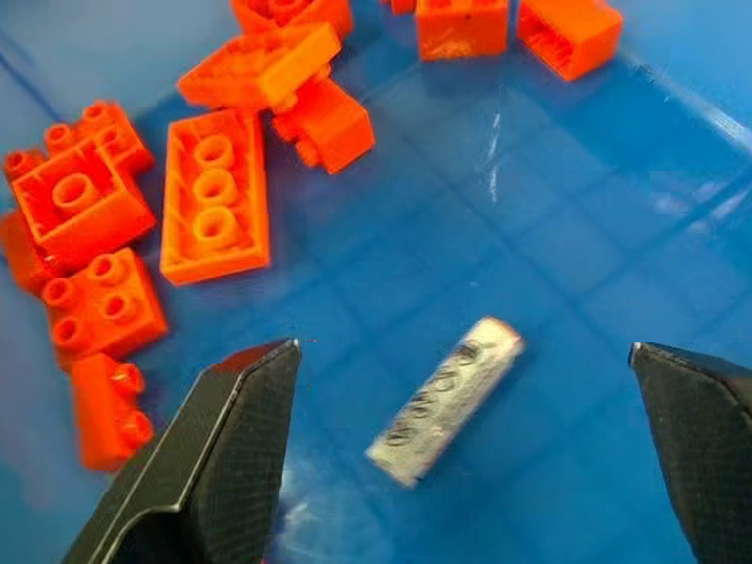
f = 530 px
width across the batteries (mm):
15
the batteries real-world length (mm):
51
viewer distance to the batteries (mm):
138
